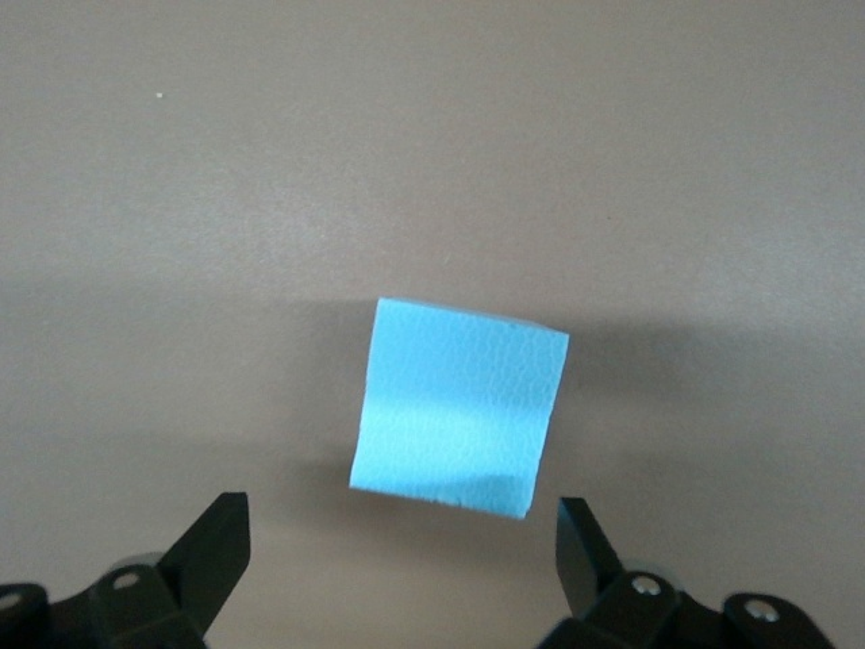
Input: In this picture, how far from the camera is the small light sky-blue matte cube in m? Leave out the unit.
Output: 0.146
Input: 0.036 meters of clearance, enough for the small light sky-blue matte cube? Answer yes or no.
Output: No
